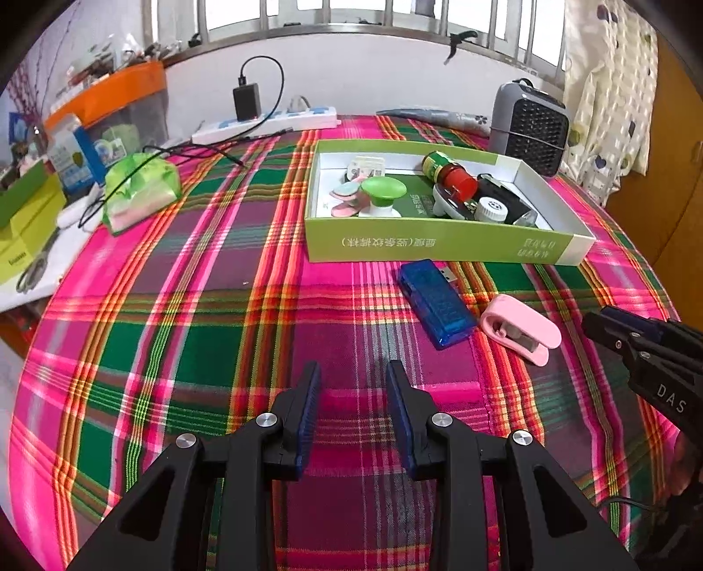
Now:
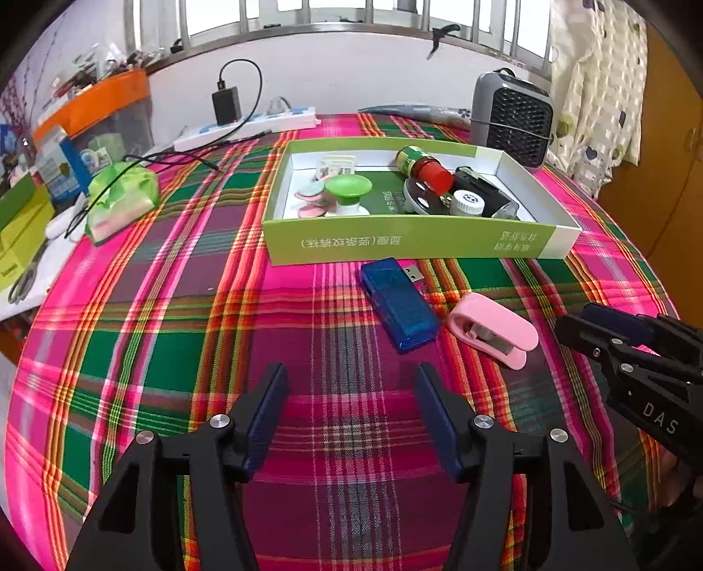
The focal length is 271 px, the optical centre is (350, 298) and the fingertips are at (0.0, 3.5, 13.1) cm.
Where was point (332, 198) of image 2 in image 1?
[365, 199]
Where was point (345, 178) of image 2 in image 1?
[380, 181]
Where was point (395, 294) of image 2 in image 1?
[432, 293]
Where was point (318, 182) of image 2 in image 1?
[351, 182]
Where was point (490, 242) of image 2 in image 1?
[514, 248]
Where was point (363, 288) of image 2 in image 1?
[401, 287]
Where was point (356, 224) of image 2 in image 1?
[394, 225]
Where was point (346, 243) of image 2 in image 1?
[385, 243]
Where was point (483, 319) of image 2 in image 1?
[514, 319]
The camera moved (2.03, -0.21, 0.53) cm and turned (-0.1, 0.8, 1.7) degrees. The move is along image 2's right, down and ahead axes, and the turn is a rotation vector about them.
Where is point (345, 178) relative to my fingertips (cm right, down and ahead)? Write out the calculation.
In image 1: (380, 181)
Lens distortion: too large to triangulate
Depth ≈ 17.7 cm
Right of the camera ≈ -0.4 cm
Down from the camera ≈ -8.4 cm
From the fingertips = (right, down, depth) - fingertips = (-0.4, -8.4, 17.7) - (0.0, 3.5, 13.1) = (-0.4, -11.9, 4.6) cm
Between the fingers? no
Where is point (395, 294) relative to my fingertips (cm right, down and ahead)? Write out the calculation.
In image 1: (432, 293)
Lens distortion: too large to triangulate
Depth ≈ 13.6 cm
Right of the camera = (x - centre x) · depth / focal length = (395 - 350) · 13.6 / 271 = 2.3 cm
Down from the camera = (y - centre y) · depth / focal length = (294 - 298) · 13.6 / 271 = -0.2 cm
From the fingertips = (right, down, depth) - fingertips = (2.3, -0.2, 13.6) - (0.0, 3.5, 13.1) = (2.3, -3.7, 0.5) cm
Between the fingers? no
